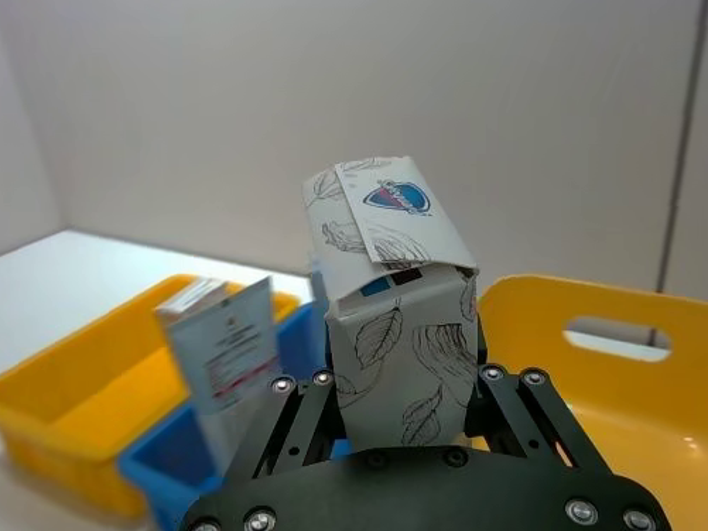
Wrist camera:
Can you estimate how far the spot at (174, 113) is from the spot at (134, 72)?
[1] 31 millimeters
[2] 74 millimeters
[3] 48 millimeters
2
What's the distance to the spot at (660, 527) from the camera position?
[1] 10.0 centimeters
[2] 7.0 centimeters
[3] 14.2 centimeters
1
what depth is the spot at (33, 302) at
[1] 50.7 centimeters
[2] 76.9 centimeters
2
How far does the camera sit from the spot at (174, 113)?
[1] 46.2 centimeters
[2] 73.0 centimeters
2
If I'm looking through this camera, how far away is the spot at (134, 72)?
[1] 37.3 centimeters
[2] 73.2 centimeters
2
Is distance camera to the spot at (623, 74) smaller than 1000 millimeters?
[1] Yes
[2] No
1
